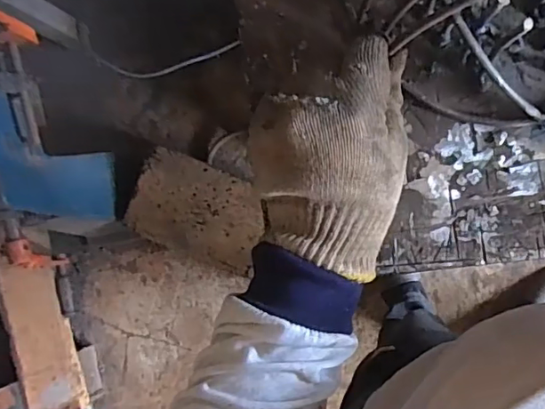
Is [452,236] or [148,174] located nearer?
[452,236]

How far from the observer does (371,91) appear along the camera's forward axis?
284 millimetres

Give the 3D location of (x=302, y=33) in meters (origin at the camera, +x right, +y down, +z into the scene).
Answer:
(0.023, -0.112, 0.370)

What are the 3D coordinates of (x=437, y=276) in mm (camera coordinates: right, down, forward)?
(386, 169, 1204)

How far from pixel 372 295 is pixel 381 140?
37.92 inches

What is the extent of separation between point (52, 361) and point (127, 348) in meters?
0.204

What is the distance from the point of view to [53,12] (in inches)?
47.50

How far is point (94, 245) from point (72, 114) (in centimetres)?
34.7

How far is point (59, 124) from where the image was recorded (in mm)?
1142

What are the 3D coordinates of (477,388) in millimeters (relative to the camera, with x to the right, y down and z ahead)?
(113, 102, 278)

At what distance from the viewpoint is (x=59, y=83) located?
1163 mm

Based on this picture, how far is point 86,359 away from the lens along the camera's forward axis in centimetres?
134.2

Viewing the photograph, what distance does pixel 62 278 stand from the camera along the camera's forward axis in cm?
128.6

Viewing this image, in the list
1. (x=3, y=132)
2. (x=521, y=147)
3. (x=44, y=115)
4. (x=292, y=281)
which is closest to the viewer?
(x=292, y=281)

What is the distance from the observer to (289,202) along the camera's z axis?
1.011ft

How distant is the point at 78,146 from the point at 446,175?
980 mm

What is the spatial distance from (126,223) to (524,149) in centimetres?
102.2

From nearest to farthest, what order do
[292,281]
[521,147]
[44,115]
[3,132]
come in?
[292,281] → [521,147] → [3,132] → [44,115]

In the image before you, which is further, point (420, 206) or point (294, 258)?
point (420, 206)

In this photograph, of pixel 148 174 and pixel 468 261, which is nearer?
pixel 468 261

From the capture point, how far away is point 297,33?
371 mm

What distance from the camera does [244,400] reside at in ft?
0.948

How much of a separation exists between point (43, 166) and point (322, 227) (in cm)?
90.6
